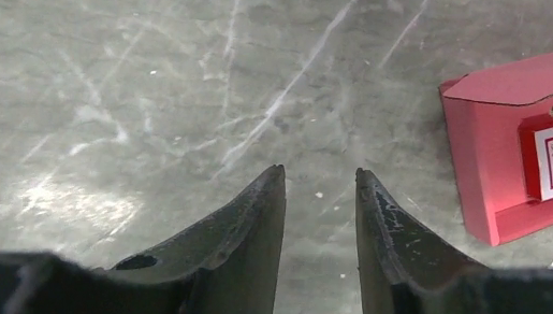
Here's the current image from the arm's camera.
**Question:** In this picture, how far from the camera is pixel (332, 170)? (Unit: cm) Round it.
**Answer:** ~23 cm.

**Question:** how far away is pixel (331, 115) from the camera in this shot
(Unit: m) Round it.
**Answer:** ~0.22 m.

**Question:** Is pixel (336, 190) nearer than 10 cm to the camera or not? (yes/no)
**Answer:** No.

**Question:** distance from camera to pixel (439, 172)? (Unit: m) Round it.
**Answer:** ~0.23 m.

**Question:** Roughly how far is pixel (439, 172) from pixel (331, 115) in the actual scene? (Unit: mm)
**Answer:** ~66 mm.

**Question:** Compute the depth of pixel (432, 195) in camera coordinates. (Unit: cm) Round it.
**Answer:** ~24 cm.

